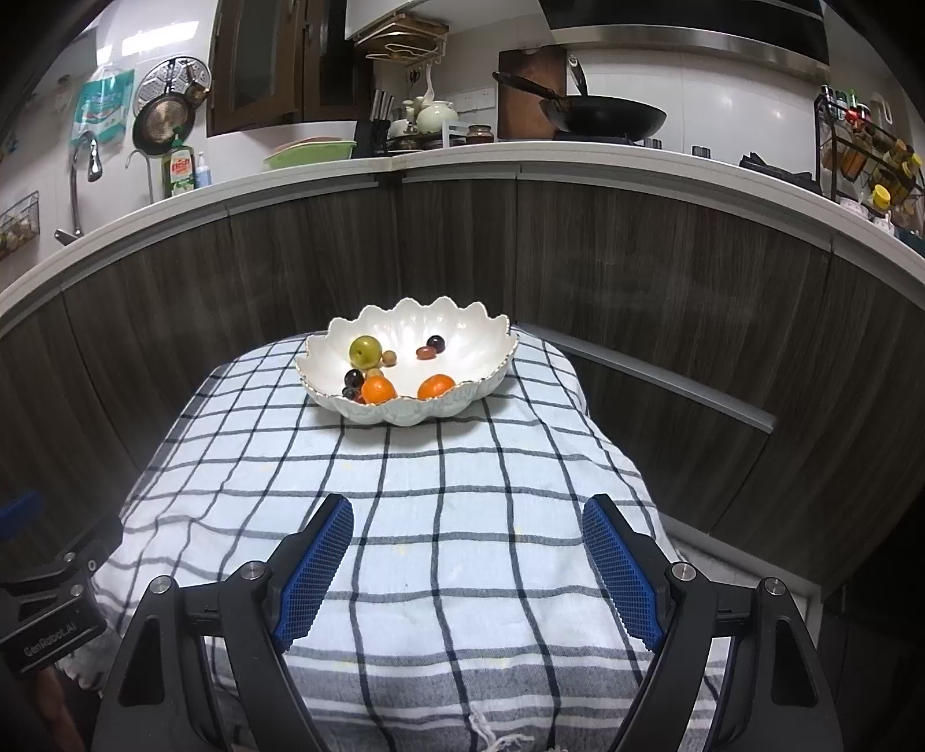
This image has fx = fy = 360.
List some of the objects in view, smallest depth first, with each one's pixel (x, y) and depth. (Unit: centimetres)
1. checkered tablecloth: [466, 580]; 24.2 cm
2. orange fruit: [376, 390]; 39.1 cm
3. orange fruit: [436, 385]; 39.2 cm
4. green fruit: [365, 352]; 47.8 cm
5. white scalloped bowl: [479, 351]; 50.4 cm
6. black wok: [590, 115]; 57.3 cm
7. green plastic basket: [314, 152]; 81.4 cm
8. white teapot: [430, 118]; 100.0 cm
9. black knife block: [370, 136]; 100.5 cm

